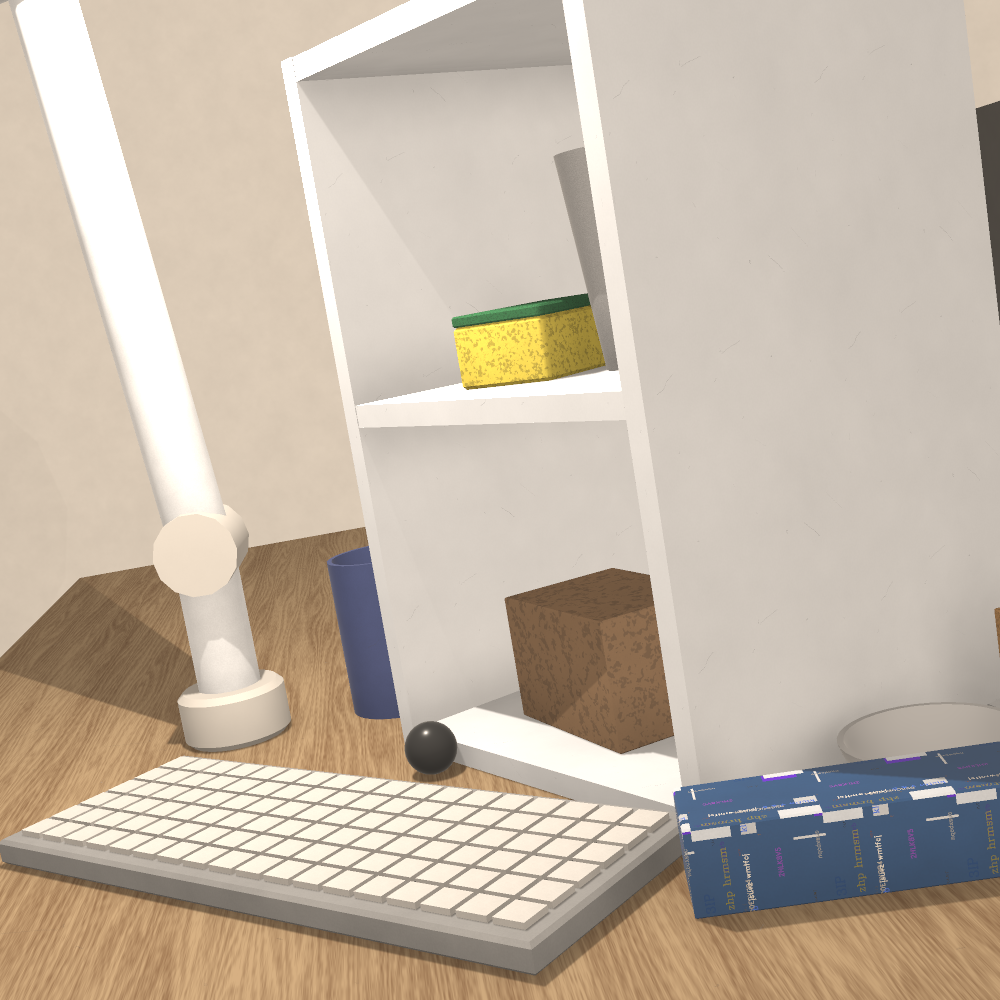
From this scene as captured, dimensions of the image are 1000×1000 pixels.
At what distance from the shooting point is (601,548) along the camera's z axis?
0.920 meters

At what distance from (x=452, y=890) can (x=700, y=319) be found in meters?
0.268

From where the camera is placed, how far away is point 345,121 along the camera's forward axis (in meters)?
0.803

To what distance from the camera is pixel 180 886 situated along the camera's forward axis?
0.672 meters

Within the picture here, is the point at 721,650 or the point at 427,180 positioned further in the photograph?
the point at 427,180

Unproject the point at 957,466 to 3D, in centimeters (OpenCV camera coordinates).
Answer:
(23.7, -1.7, 73.9)

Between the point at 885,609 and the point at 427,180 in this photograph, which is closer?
the point at 885,609

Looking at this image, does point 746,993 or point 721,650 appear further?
point 721,650

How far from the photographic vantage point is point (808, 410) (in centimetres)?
67.3

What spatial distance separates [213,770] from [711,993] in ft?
1.258

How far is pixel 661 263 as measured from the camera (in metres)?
0.616

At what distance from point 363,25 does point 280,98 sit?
2.560 m

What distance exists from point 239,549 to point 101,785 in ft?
0.549

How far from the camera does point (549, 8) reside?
27.31 inches

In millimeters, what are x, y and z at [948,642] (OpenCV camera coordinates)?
(232, 74, 739)

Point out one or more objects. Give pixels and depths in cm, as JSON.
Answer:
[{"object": "ball", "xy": [430, 747], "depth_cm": 78.3}, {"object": "keyboard", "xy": [363, 855], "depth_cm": 65.0}]

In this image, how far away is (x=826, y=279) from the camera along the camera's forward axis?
678 mm

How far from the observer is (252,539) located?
10.835 feet
